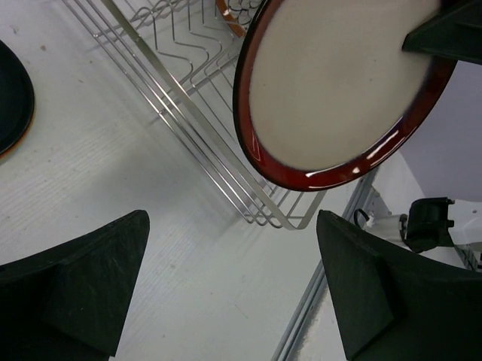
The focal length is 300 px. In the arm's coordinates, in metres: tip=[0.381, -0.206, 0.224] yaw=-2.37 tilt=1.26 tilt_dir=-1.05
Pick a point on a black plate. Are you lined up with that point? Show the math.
Black plate: pixel (17, 101)
Spot straight below the gripper: (115, 246)
Gap right in the picture ≈ -0.110 m
Gap up in the picture ≈ 0.125 m
Picture right, in the arm's axes = (cos(yaw), sin(yaw)) = (cos(-2.37), sin(-2.37)) = (-0.717, -0.697)
Picture up, in the arm's axes = (-sin(yaw), cos(yaw)) = (0.697, -0.717)
Move = gap right × picture right + gap up × picture up = -0.110 × (-0.717, -0.697) + 0.125 × (0.697, -0.717) = (0.166, -0.013) m
Goal = tip + move = (0.381, -0.206) + (0.166, -0.013) = (0.547, -0.219) m
Distance to move = √(0.166² + (-0.013)²) = 0.167 m
Lined up (within 0.02 m)? 0.167 ≥ 0.02, so no
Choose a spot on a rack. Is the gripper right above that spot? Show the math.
Rack: pixel (175, 48)
Spot straight below the gripper: (115, 246)
Gap right in the picture ≈ 0.046 m
Gap up in the picture ≈ 0.280 m
Picture right, in the arm's axes = (cos(yaw), sin(yaw)) = (cos(-2.37), sin(-2.37)) = (-0.717, -0.697)
Picture up, in the arm's axes = (-sin(yaw), cos(yaw)) = (0.697, -0.717)
Move = gap right × picture right + gap up × picture up = 0.046 × (-0.717, -0.697) + 0.280 × (0.697, -0.717) = (0.162, -0.233) m
Goal = tip + move = (0.381, -0.206) + (0.162, -0.233) = (0.543, -0.439) m
Distance to move = √(0.162² + (-0.233)²) = 0.284 m
Lined up (within 0.02 m)? 0.284 ≥ 0.02, so no
